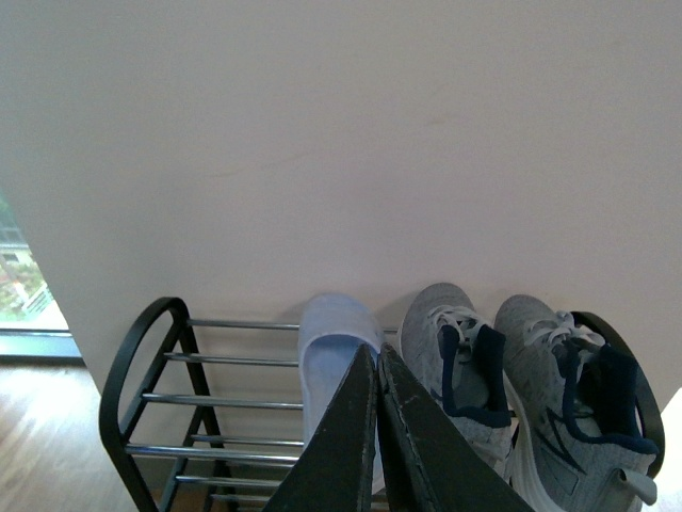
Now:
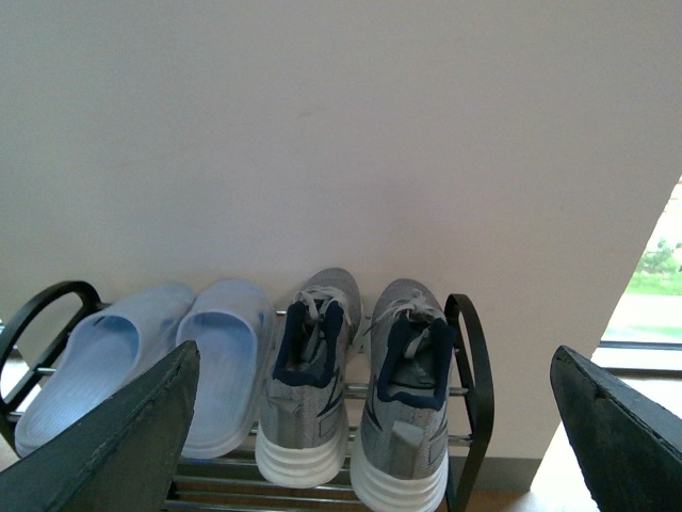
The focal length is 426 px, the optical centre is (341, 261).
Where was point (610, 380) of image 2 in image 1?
on the gripper
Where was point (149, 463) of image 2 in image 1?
on the gripper
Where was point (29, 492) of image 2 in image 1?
on the gripper
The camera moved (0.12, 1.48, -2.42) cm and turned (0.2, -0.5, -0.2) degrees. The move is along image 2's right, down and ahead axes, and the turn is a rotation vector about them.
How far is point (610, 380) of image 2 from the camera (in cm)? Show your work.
In image 1: it moves with the camera, so can't triangulate
Depth by eye ≈ 8.3 cm
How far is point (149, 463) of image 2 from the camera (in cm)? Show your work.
In image 1: it moves with the camera, so can't triangulate
Depth by eye ≈ 7.9 cm
